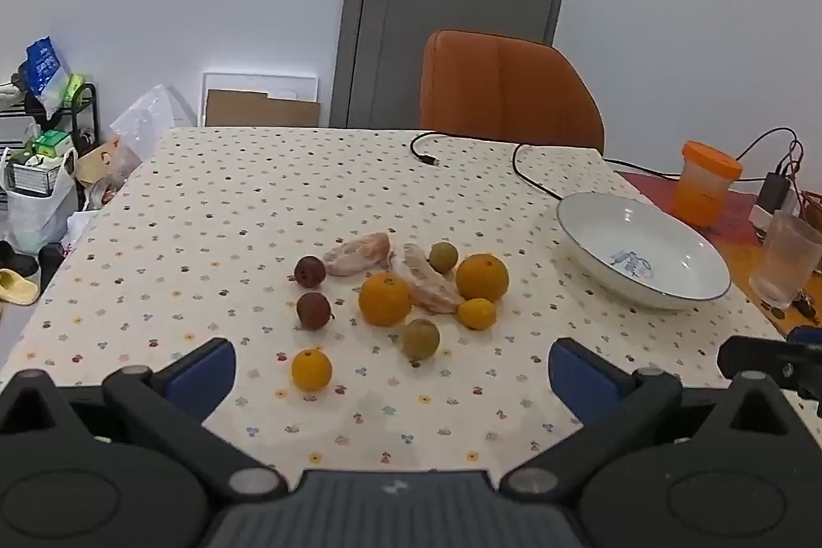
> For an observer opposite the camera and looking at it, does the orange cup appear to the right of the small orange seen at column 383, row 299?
no
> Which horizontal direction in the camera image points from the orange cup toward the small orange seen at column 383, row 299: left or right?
left
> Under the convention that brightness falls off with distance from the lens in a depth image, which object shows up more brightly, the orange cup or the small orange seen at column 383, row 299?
the small orange
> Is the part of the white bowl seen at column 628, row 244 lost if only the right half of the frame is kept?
no
